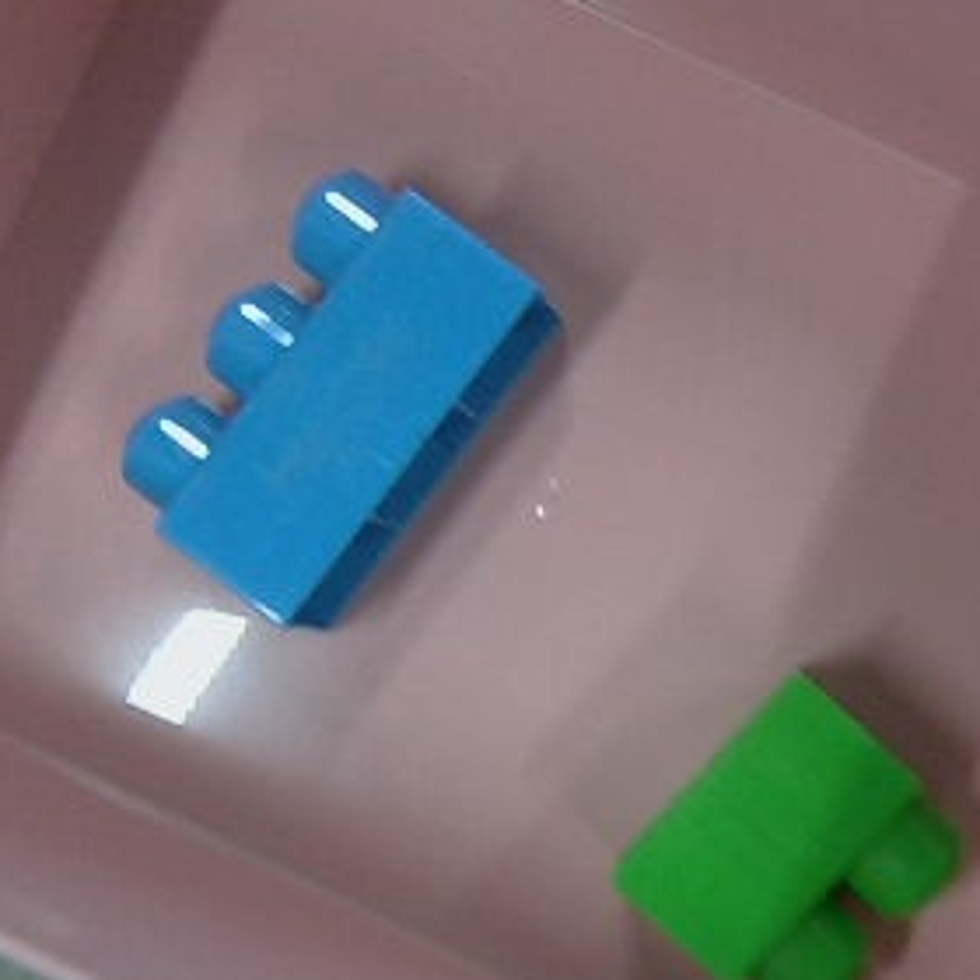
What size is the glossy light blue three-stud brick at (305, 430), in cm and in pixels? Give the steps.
True span ≈ 9.3 cm
Opposite edges: (205, 566), (458, 226)
Apparent span = sqrt((458 - 205)^2 + (566 - 226)^2) = 424 px
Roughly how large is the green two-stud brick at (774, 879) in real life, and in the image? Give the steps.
True span ≈ 6.2 cm
Opposite edges: (700, 960), (890, 755)
Apparent span = sqrt((890 - 700)^2 + (960 - 755)^2) = 280 px
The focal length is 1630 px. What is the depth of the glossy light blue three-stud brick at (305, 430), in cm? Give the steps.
Depth = focal length * true span / apparent span = 1630 * 9.3 / 424 = 35.8 cm
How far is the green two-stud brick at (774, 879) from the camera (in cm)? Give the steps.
Depth = focal length * true span / apparent span = 1630 * 6.2 / 280 = 36.1 cm
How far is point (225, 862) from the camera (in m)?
0.393
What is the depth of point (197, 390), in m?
0.396
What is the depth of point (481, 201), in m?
0.392
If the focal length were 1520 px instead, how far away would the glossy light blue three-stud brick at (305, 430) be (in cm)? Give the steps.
Depth = focal length * true span / apparent span = 1520 * 9.3 / 424 = 33.3 cm
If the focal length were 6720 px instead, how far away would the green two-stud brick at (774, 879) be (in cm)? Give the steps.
Depth = focal length * true span / apparent span = 6720 * 6.2 / 280 = 148.8 cm
